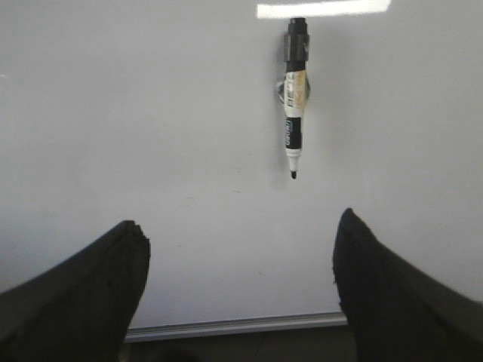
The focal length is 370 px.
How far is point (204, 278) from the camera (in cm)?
40.3
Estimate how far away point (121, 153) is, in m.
0.353
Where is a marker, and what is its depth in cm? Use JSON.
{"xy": [296, 56], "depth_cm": 30.0}
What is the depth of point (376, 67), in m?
0.331
